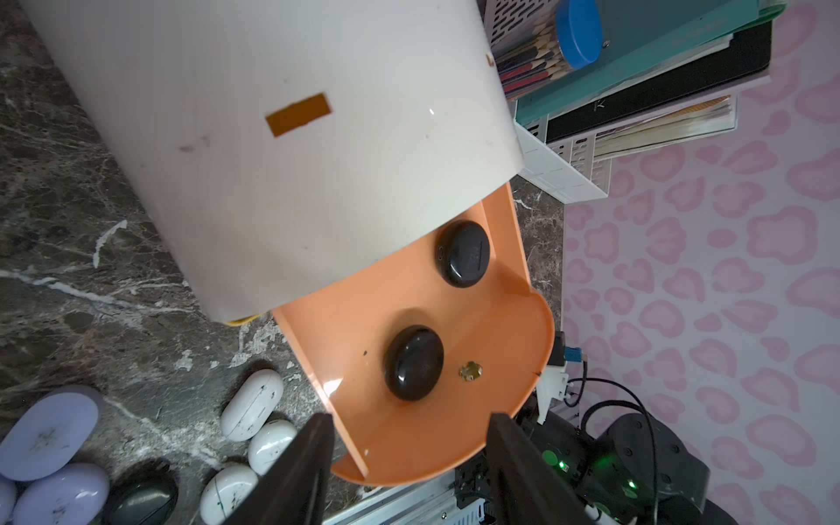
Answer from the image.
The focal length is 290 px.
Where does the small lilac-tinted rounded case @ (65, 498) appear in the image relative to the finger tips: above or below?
The small lilac-tinted rounded case @ (65, 498) appears below the finger tips in the image.
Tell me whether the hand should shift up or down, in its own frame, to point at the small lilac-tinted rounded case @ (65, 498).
For pointing at the small lilac-tinted rounded case @ (65, 498), the required vertical shift in the end effector's frame is down.
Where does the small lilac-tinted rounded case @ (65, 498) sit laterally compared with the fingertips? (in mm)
Roughly 261 mm to the left for the small lilac-tinted rounded case @ (65, 498).
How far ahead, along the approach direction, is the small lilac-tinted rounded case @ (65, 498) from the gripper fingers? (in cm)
Something like 6.0 cm.
